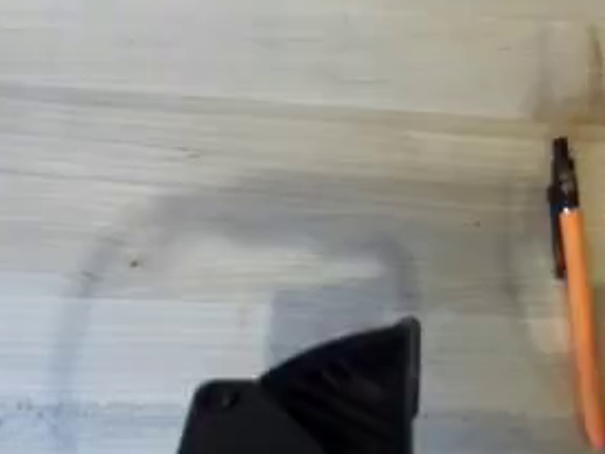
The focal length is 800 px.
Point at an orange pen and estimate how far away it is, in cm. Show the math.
Position in the image: (566, 216)
Edges: (555, 139), (594, 450)
Span in the image = √((594 - 555)² + (450 - 139)²) = 313 px
True span ≈ 14.7 cm
Distance from the camera = focal length × true span / span in the image = 800 × 14.7 / 313 = 37.6 cm
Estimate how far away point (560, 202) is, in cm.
36.9
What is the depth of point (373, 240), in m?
0.370
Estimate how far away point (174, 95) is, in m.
0.360
